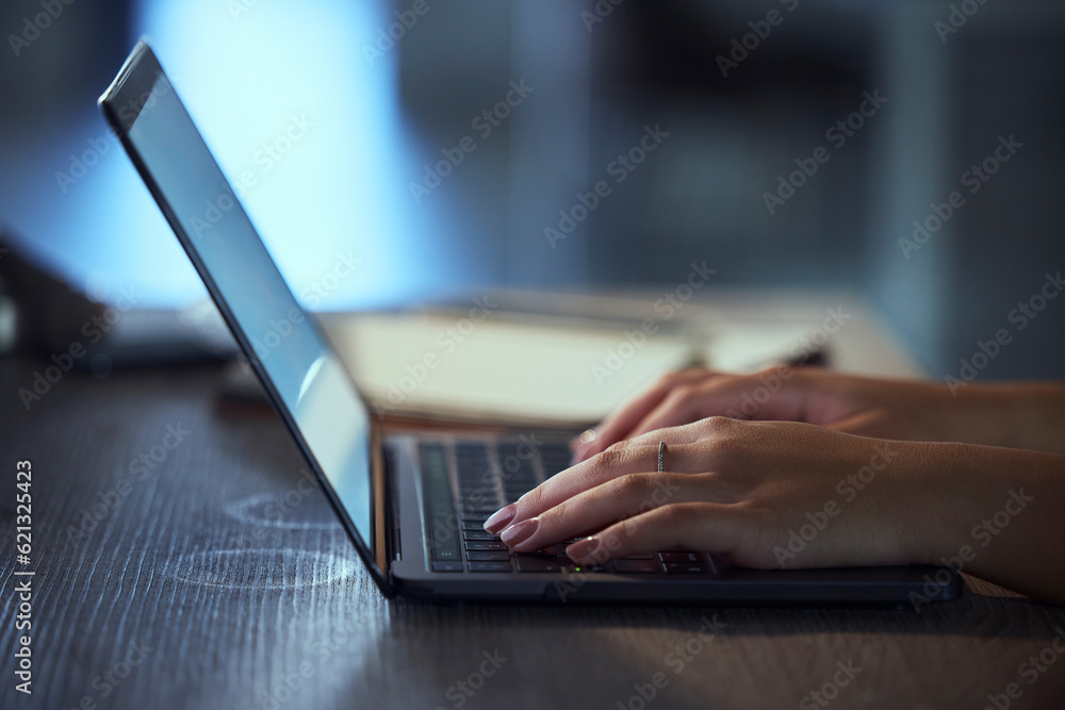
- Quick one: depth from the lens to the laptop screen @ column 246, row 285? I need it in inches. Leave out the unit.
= 21.5
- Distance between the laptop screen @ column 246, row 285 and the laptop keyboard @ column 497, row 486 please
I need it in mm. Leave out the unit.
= 133
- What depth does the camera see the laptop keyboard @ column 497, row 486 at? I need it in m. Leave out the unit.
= 0.602
